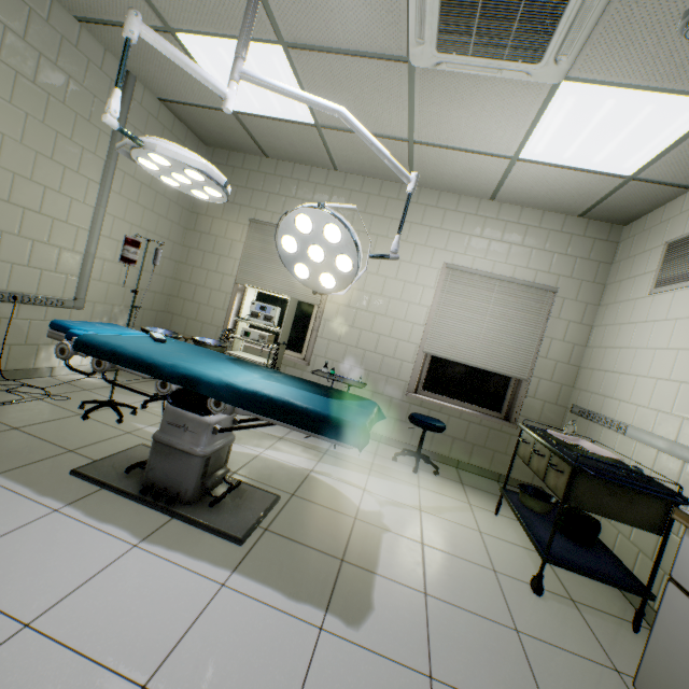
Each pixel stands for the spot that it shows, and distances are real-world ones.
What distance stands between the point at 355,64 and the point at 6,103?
9.09 ft

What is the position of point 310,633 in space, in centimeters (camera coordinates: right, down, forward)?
(-15, 127, 152)

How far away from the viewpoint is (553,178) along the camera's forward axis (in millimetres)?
3396

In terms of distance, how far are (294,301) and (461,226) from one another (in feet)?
7.51

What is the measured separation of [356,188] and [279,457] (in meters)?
3.47

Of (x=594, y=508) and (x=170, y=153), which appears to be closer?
(x=170, y=153)

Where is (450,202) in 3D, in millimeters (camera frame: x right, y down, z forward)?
(1332, -1779, 4328)

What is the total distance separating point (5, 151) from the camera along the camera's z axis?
2.80 m

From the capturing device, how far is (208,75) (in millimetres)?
2016

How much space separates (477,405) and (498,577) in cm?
233

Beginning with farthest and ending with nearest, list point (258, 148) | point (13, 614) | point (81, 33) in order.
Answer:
point (258, 148) → point (81, 33) → point (13, 614)

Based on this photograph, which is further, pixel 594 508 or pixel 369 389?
pixel 369 389

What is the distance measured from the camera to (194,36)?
281cm

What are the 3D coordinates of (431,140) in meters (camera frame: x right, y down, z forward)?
(0.84, -1.97, 3.33)

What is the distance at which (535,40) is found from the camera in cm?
199

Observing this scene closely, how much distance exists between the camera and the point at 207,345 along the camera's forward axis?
3.55 meters

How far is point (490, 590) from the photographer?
2141 millimetres

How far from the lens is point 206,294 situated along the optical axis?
4965 mm

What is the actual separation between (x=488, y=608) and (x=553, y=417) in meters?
2.79

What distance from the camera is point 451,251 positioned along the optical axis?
433cm

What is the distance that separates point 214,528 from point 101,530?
553 millimetres

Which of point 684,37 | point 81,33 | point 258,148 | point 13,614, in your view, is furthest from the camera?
point 258,148

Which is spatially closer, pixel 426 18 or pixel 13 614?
pixel 13 614
